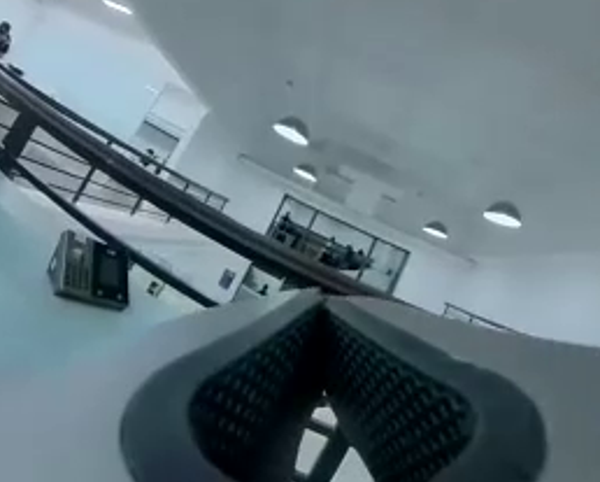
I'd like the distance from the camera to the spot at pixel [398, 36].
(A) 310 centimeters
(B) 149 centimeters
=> A
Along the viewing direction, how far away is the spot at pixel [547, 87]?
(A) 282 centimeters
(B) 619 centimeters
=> A
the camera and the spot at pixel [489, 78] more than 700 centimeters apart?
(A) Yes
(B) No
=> B
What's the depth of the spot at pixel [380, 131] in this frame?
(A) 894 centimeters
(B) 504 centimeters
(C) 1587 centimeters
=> B
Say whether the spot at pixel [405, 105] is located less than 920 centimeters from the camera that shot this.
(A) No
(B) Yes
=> B
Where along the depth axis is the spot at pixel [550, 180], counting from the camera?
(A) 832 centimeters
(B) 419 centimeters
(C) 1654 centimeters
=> B
